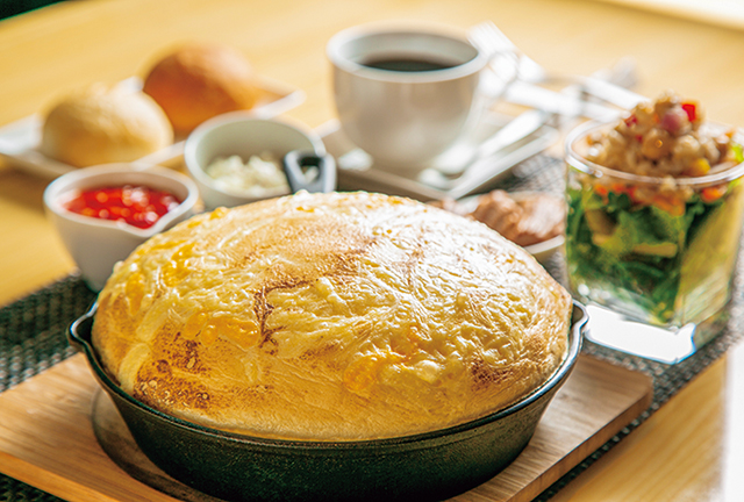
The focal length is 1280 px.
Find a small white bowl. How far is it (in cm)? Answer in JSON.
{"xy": [112, 234], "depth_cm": 57.8}
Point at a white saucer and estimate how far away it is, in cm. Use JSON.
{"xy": [423, 181], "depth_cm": 68.9}
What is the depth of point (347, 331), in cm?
45.5
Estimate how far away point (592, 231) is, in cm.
54.8
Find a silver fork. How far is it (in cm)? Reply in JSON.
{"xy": [538, 74], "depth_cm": 80.6}
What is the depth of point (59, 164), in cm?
68.8
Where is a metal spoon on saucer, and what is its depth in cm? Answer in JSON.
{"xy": [491, 144], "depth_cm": 72.2}
